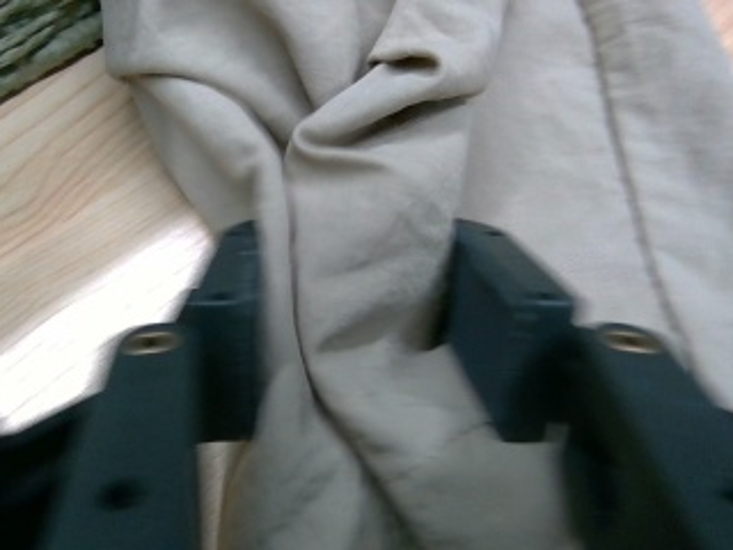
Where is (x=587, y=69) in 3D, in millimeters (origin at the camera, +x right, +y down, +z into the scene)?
(58, -54, 135)

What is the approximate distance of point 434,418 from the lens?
0.293 feet

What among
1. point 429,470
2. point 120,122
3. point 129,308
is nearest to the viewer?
point 429,470

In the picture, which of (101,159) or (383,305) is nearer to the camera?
(383,305)

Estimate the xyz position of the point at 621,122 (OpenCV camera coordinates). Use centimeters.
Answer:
(6.3, -3.8, 12.8)

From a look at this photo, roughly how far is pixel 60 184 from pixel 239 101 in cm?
5.2

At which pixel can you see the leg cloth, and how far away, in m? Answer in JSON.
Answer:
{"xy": [351, 333], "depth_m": 0.094}

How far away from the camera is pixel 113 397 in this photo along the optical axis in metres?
0.060

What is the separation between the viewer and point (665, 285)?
0.350 ft

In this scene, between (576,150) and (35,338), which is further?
(576,150)

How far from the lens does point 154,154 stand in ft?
0.400

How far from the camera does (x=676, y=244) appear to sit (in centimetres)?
11.0

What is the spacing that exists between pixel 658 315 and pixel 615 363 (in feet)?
0.138

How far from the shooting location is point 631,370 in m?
0.070

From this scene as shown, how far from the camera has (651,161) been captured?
0.121 meters

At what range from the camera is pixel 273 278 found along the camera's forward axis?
0.094m

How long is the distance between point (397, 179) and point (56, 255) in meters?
0.080

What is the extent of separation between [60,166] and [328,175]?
2.84 inches
